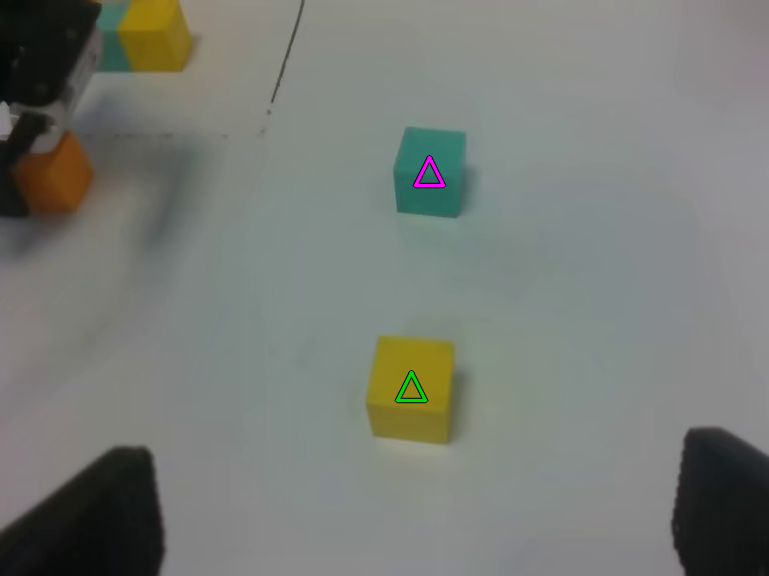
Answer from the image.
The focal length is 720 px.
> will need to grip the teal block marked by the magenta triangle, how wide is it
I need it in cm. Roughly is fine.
Approximately 4 cm
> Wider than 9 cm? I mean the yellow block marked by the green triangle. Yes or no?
No
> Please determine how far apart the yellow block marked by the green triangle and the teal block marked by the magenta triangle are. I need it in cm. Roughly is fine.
Approximately 14 cm
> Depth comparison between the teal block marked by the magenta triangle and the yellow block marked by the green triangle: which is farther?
The teal block
